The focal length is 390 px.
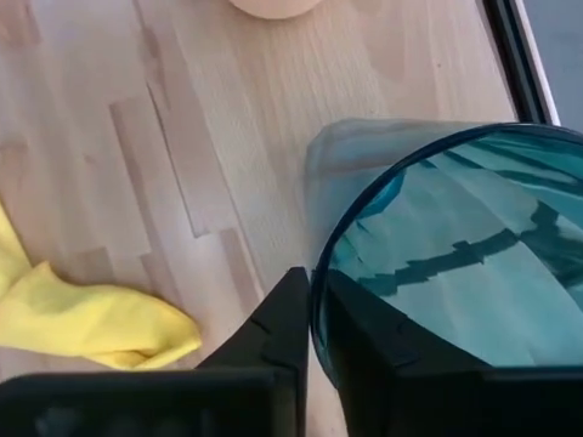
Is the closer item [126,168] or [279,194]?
[279,194]

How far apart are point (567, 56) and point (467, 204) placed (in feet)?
4.97

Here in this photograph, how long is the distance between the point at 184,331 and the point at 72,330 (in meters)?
0.09

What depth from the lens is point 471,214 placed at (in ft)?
0.47

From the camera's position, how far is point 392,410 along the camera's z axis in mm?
62

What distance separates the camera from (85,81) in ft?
1.26

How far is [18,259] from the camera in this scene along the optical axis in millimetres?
362

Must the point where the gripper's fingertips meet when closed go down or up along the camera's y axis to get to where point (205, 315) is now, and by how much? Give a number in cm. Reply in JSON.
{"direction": "down", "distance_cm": 7.3}

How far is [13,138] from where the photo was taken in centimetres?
38.0

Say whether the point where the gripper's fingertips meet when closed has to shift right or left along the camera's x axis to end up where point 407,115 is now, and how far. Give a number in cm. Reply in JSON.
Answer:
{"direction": "right", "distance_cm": 6.6}

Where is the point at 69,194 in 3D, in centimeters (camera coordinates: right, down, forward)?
(-21.6, -2.3, 38.1)

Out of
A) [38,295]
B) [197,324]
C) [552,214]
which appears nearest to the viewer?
[552,214]

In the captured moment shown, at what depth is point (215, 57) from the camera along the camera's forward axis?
25.5 centimetres

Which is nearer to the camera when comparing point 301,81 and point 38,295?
point 301,81

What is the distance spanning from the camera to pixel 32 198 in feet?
1.24

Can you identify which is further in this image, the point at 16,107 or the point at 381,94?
the point at 16,107

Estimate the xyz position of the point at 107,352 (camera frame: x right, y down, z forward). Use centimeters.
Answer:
(-15.6, 11.4, 33.2)

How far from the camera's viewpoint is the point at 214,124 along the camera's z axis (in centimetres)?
25.3

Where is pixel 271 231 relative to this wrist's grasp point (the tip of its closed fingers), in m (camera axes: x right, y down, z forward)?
(-0.021, -0.011, 0.138)

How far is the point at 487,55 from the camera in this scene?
262 millimetres

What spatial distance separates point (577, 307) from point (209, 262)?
0.30 m

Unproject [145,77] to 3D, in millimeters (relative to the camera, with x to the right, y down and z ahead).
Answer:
(-145, -140, 387)

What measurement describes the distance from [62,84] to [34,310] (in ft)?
0.71

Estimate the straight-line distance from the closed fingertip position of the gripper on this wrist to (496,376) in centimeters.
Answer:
7.1

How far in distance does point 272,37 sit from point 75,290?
10.54 inches

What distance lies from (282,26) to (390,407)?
0.822 ft

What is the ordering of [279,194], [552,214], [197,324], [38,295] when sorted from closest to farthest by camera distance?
[552,214]
[279,194]
[38,295]
[197,324]
